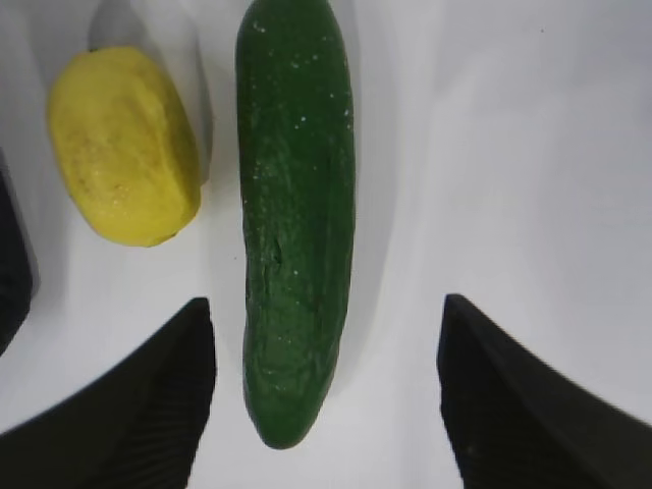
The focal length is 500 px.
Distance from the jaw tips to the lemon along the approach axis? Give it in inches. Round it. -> About 3 inches along the axis.
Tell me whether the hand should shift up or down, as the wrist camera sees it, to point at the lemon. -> The gripper should go up.
